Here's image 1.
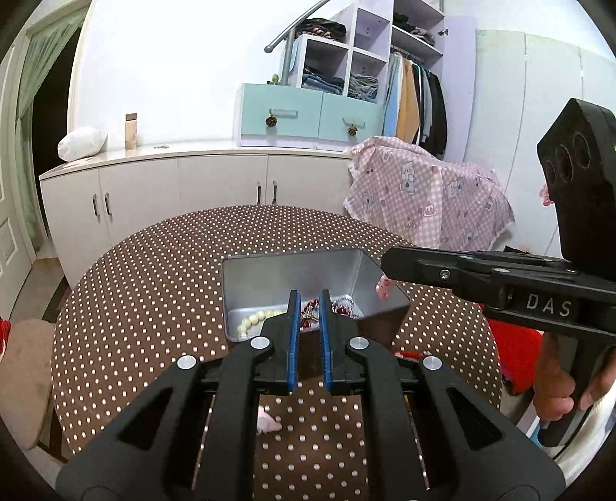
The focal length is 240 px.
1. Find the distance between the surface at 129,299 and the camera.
20.8 cm, roughly.
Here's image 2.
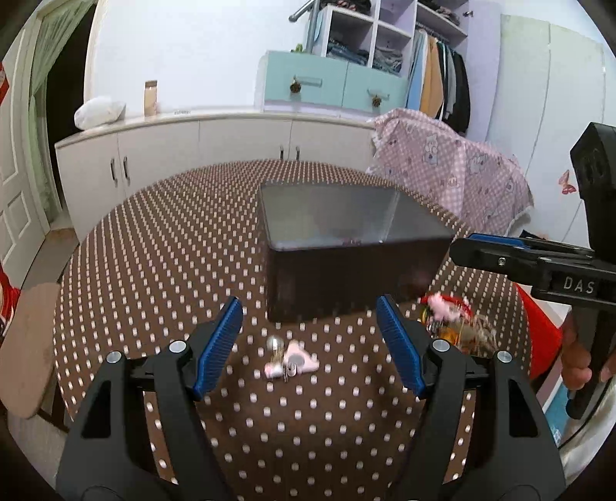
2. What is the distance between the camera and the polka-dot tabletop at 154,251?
19.8 cm.
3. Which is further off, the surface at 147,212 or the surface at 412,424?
That's the surface at 147,212.
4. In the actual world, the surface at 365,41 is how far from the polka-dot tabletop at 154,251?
About 129.4 cm.
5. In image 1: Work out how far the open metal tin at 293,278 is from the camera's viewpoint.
It's roughly 23.2 cm from the lens.
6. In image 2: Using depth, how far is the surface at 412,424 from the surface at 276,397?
Somewhere around 8.4 cm.
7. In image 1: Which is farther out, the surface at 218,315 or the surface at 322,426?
The more distant is the surface at 218,315.
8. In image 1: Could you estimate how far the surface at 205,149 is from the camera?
Depth: 82.9 cm.
